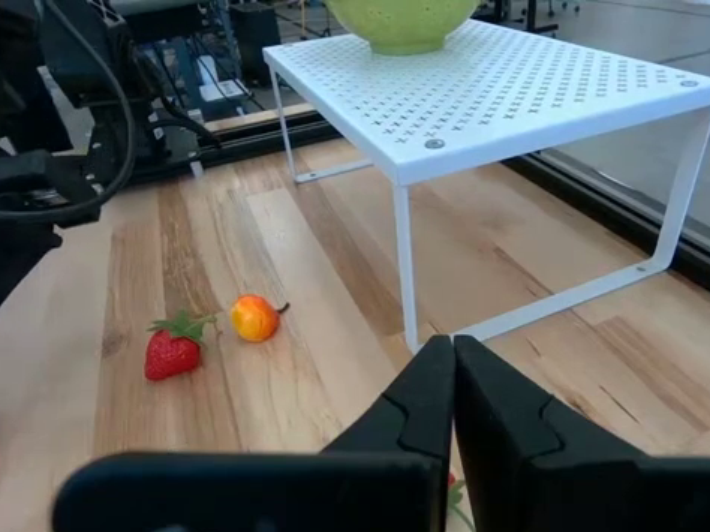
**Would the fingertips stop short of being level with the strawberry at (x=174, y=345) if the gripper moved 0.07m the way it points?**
Yes.

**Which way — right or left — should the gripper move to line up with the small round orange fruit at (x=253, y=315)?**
Left.

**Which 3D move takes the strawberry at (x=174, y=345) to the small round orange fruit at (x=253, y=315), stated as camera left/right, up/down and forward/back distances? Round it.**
Right 0.04m, then up 0.02m, then forward 0.02m.

